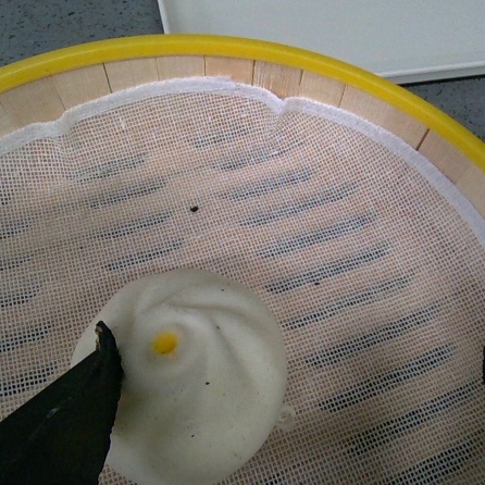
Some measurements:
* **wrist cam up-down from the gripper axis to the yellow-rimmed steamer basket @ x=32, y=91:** Up 5 cm.
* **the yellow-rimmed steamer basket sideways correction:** Left 8 cm.
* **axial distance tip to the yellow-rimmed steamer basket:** 7 cm.
